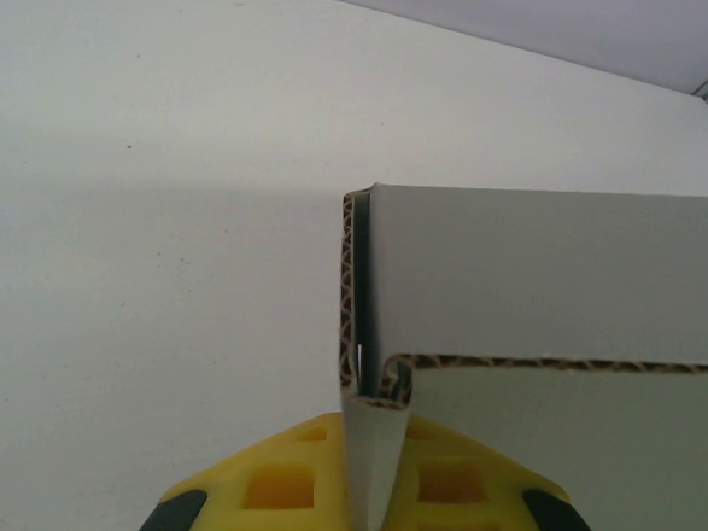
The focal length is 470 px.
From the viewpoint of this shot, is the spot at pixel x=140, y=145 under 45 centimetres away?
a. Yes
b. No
a
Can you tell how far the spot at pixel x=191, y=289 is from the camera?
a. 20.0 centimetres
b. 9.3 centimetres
a
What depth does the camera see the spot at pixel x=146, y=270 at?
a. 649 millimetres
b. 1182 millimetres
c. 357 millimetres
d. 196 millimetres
d
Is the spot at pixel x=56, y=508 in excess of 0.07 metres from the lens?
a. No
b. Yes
b
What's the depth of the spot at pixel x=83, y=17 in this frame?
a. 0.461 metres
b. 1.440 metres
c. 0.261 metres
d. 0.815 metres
c
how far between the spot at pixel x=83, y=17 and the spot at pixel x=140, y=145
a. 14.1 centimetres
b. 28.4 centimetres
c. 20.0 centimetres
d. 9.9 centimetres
d
